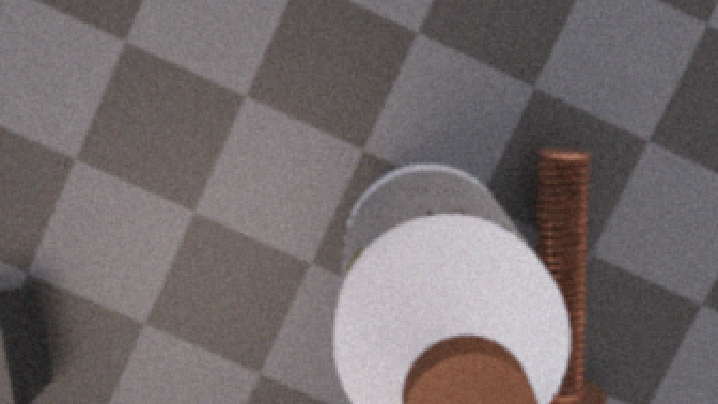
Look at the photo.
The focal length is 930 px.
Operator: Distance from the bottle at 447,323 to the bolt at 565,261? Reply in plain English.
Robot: roughly 13.0 cm
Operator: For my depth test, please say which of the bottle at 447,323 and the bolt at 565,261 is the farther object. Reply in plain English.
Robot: The bolt, I'd say.
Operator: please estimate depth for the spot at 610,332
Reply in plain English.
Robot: Roughly 37.3 cm from the viewpoint.
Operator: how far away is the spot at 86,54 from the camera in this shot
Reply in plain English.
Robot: Somewhere near 35.5 cm.
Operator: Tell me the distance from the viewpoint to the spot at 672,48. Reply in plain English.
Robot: I'd say 35.2 cm.
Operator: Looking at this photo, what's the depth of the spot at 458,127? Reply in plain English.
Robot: I'd estimate 35.9 cm.
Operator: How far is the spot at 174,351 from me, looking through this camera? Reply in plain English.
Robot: 37.7 cm from the camera.
